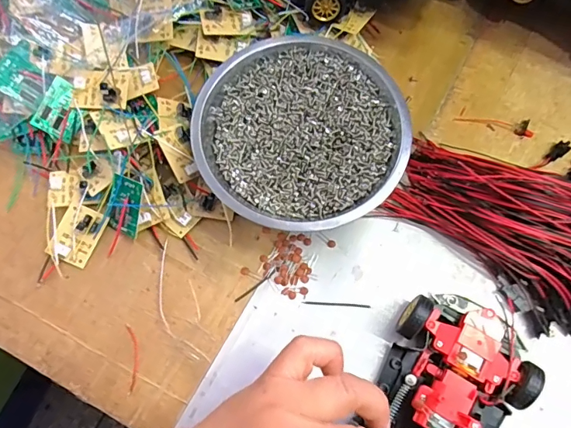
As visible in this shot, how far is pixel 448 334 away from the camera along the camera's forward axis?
27.3 centimetres

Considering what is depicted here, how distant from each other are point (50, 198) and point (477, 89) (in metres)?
0.341

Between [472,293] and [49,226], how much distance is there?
29.8 cm

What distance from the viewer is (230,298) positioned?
306 mm

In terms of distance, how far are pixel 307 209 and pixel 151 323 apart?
132 mm

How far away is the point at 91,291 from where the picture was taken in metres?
0.307

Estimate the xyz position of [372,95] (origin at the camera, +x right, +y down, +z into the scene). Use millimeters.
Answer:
(63, -85, 316)

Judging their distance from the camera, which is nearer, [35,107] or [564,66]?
[35,107]

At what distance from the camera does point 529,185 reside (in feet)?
0.951

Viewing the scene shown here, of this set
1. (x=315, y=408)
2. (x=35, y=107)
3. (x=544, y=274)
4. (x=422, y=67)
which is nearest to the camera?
(x=315, y=408)

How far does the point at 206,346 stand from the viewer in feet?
0.971

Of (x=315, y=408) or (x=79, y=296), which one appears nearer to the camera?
(x=315, y=408)

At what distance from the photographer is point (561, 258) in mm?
288

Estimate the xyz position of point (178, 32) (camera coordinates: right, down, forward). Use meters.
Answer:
(-0.084, -0.142, 0.346)

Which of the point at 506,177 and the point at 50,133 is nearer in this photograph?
the point at 506,177

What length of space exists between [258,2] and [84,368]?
29.6 centimetres

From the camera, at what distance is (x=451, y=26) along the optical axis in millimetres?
376

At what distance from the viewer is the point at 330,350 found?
0.235 meters

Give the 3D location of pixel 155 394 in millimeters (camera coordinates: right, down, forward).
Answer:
(-85, 117, 287)

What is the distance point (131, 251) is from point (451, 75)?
28.7 centimetres

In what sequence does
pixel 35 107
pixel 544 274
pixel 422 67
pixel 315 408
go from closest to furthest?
pixel 315 408 < pixel 544 274 < pixel 35 107 < pixel 422 67

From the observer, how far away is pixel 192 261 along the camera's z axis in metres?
0.313

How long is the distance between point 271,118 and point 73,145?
0.492 ft
